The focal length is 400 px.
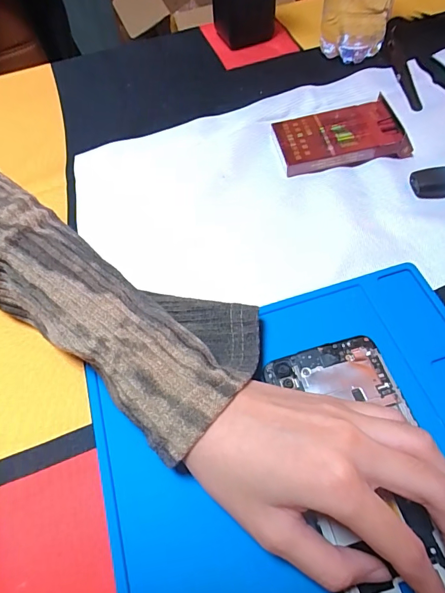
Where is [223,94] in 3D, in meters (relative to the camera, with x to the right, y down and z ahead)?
(0.001, -0.197, 0.390)

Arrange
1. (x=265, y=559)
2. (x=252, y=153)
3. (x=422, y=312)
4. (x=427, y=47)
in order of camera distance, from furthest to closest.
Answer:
1. (x=427, y=47)
2. (x=252, y=153)
3. (x=422, y=312)
4. (x=265, y=559)

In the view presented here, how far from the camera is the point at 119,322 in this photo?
213mm

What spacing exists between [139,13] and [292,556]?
3.868ft

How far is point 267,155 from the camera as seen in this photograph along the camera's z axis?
339 mm

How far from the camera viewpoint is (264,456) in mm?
174

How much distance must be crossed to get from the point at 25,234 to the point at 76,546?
0.17 meters

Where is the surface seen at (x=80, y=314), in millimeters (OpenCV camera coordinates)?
(-77, 10, 217)

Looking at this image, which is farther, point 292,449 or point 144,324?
point 144,324

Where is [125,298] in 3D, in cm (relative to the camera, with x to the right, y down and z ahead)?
(-5.5, 0.1, 22.8)

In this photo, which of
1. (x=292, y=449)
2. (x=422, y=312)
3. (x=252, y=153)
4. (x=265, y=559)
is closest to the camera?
(x=292, y=449)

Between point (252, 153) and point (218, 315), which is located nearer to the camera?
point (218, 315)

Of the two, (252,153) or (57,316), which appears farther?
(252,153)

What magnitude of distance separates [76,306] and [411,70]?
0.39 metres

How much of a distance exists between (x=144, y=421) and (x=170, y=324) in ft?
0.18

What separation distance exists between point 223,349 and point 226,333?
0.01 m

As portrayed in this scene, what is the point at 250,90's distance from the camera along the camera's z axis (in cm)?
39.4

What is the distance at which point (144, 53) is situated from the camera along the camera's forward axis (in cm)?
45.8

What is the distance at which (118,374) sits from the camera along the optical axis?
0.20 metres

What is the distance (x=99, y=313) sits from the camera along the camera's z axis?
0.22 meters

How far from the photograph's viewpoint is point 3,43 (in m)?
0.76

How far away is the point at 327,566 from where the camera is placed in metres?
0.17

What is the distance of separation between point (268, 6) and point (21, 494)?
0.51m
